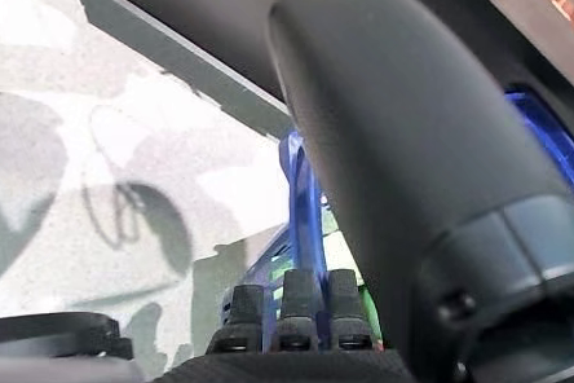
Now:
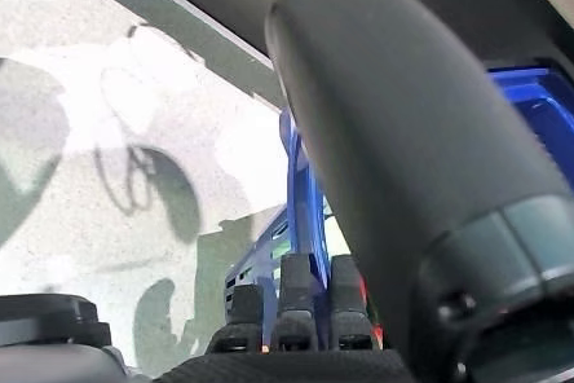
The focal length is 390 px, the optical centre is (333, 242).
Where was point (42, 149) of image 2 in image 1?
[41, 179]
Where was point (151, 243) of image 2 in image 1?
[149, 268]
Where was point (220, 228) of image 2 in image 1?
[215, 252]
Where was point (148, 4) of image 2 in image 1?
[142, 39]
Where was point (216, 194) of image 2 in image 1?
[211, 220]
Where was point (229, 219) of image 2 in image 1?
[224, 243]
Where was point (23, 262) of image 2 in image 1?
[23, 290]
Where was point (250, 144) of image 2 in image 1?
[243, 169]
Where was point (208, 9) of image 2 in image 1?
[201, 43]
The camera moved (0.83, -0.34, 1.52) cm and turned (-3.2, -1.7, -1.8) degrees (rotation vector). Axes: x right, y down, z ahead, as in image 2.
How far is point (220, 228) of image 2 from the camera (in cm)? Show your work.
Same point in image 1: (215, 252)
Lens distortion: small
With the camera's turn undone = (215, 252) rotated by (3.2, 1.7, 1.8) degrees = (228, 227)
Shift in x = 228 - 220 = 8 px, too small to triangulate
Depth by eye ≈ 52.1 cm
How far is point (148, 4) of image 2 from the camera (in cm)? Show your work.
Same point in image 1: (142, 39)
Lens distortion: small
With the camera's turn undone = (142, 39) rotated by (3.2, 1.7, 1.8) degrees = (157, 8)
Shift in x = 157 - 148 = 9 px, too small to triangulate
Depth by eye ≈ 54.6 cm
